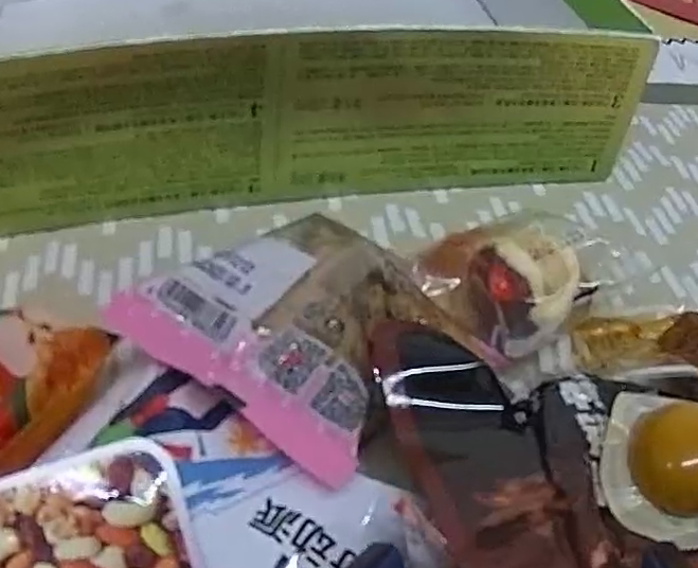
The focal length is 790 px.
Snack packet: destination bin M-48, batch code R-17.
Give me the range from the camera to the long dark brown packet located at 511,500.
roughly 16.6 cm

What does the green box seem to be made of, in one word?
Cardboard

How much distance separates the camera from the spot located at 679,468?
roughly 16.5 cm

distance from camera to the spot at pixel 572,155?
roughly 30.2 cm

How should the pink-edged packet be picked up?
Pinch it gently by its flat pink edge so the contents aren't crushed.

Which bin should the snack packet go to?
The snack packet should go to bin M-48.

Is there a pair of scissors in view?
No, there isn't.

